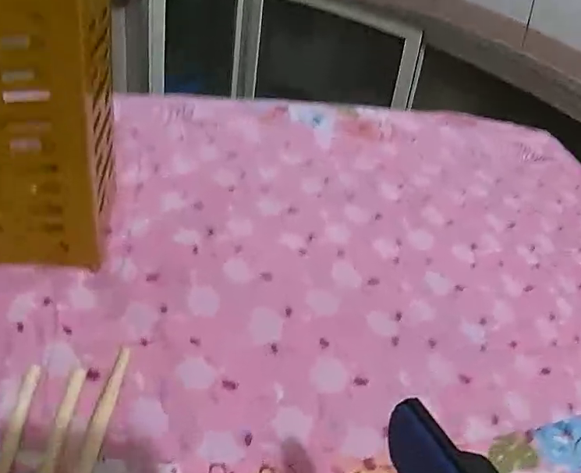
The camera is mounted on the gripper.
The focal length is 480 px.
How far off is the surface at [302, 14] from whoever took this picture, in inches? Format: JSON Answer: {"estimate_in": 44.7}
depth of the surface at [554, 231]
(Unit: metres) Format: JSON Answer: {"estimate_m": 0.313}
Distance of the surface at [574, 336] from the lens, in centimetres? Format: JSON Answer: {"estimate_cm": 23.1}
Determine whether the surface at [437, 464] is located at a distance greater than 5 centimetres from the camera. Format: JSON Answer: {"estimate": true}
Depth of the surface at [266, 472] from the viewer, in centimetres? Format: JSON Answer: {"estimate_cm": 14.7}
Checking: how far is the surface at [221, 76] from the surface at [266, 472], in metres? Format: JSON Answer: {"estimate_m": 1.320}
